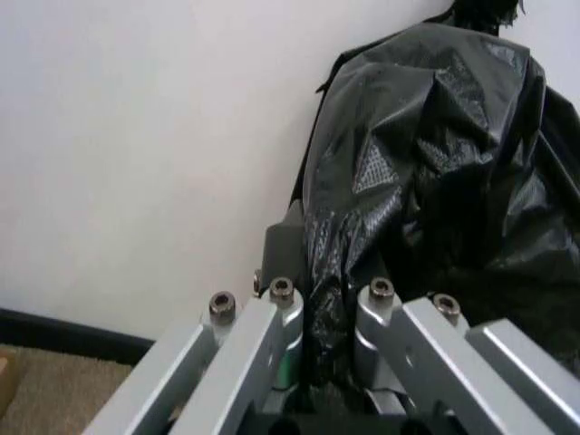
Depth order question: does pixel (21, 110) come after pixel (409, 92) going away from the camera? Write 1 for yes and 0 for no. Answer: 1
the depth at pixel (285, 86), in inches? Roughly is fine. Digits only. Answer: 15
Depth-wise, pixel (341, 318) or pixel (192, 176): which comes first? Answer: pixel (341, 318)
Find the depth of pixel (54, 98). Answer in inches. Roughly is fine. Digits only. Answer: 14
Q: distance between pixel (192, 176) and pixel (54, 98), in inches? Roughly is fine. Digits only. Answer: 7
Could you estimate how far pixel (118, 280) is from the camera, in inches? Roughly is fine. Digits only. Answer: 18
